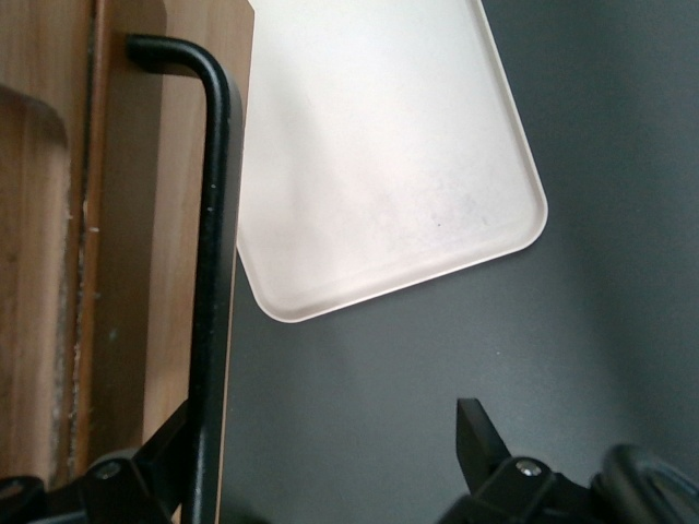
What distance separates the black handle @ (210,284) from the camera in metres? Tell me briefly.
The black handle @ (210,284) sits 0.119 m from the camera.
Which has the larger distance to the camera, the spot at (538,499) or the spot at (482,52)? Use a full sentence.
Between the spot at (482,52) and the spot at (538,499), the one that lies farther from the camera is the spot at (482,52).
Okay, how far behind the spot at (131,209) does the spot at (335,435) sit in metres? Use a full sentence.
The difference in camera distance, the spot at (335,435) minus the spot at (131,209), is 0.262 m.
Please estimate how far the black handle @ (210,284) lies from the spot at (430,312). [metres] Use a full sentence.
In the real scene, the black handle @ (210,284) and the spot at (430,312) are separated by 0.287 m, point to point.
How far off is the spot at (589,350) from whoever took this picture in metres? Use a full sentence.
Looking through the camera, the spot at (589,350) is about 0.371 m away.
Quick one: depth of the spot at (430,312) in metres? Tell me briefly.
The spot at (430,312) sits 0.382 m from the camera.
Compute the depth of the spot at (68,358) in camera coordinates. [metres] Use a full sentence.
The camera is separated from the spot at (68,358) by 0.118 m.
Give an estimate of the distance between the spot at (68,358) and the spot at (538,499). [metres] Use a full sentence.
The estimated distance from the spot at (538,499) to the spot at (68,358) is 0.125 m.
